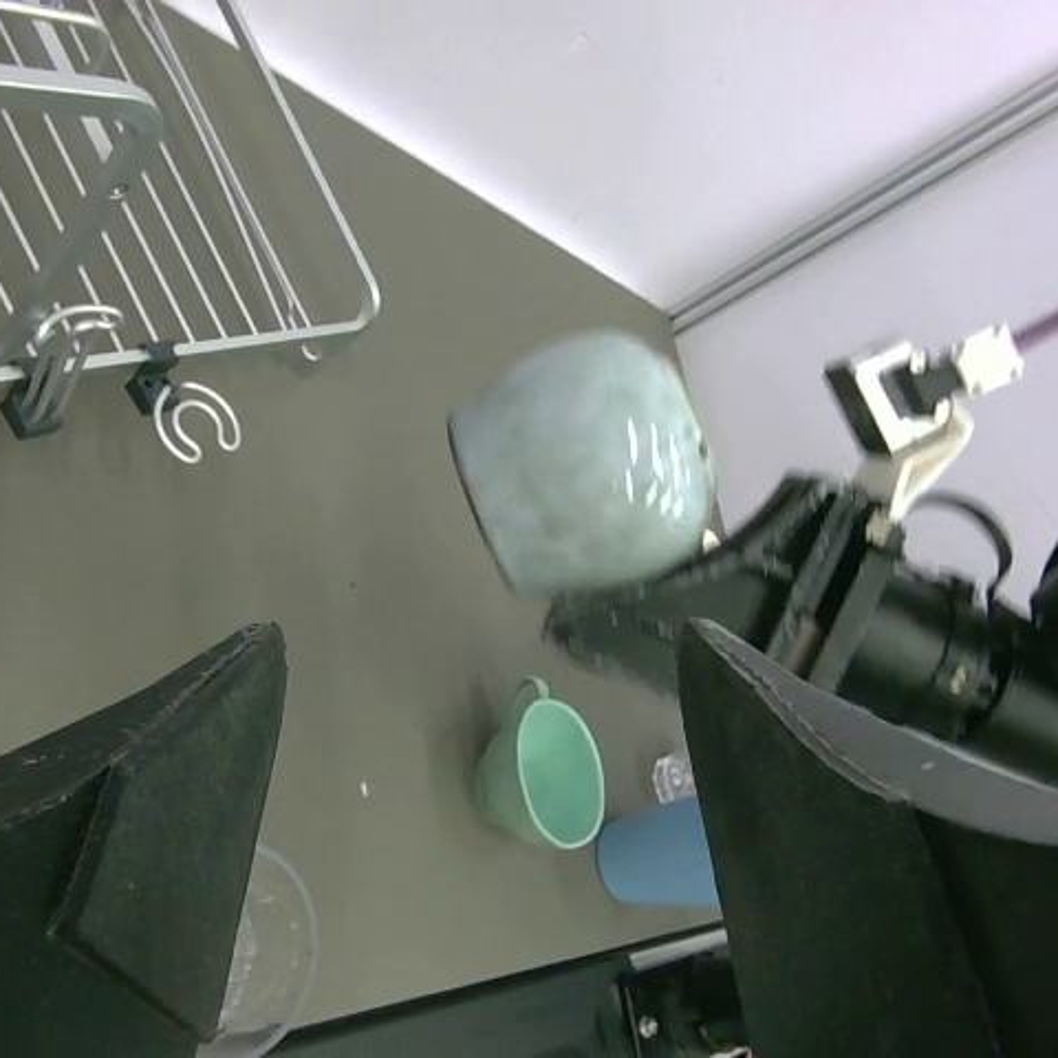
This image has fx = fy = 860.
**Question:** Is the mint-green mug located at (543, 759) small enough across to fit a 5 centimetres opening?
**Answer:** No.

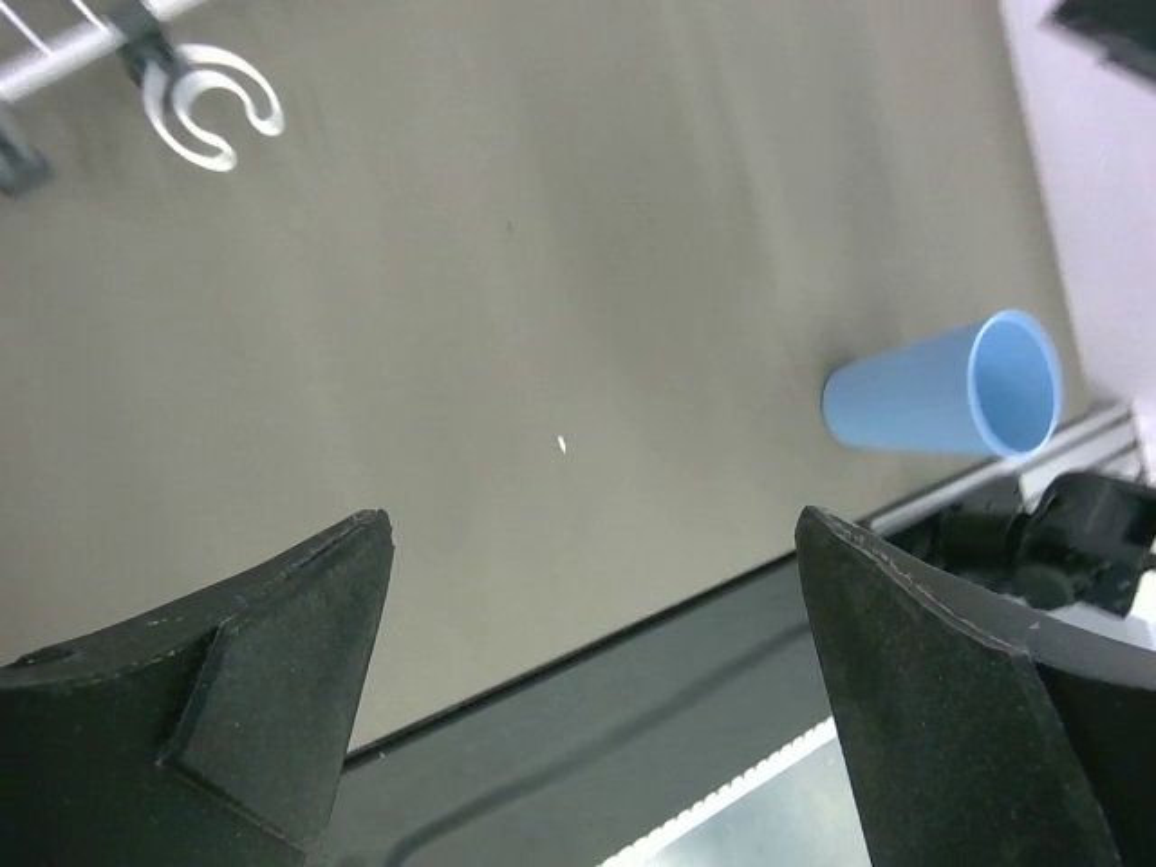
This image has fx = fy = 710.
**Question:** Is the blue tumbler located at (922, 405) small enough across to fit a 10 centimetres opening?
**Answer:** Yes.

